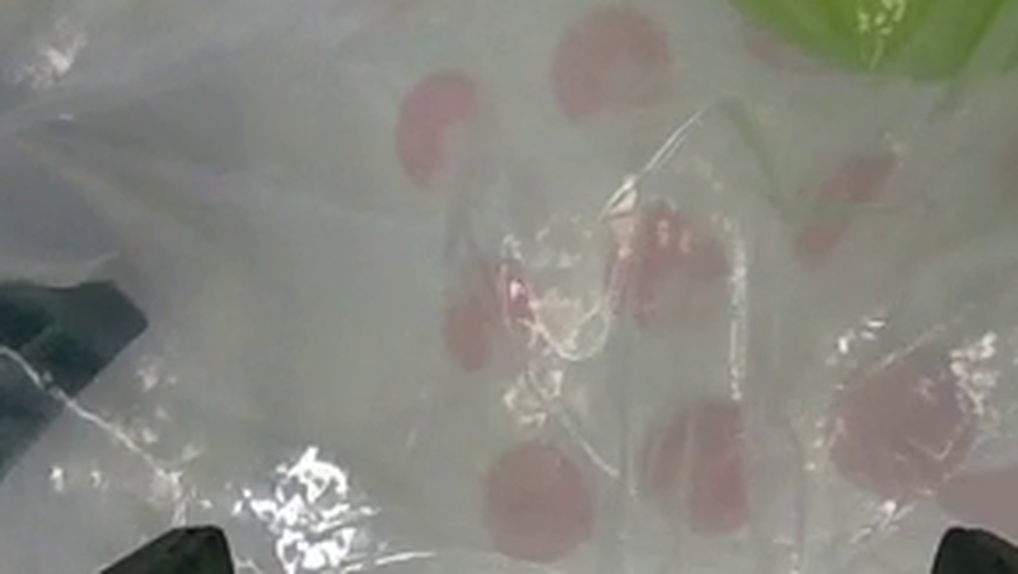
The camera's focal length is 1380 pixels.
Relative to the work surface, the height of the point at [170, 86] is 0.0 centimeters.
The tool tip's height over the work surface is 11.8 centimeters.
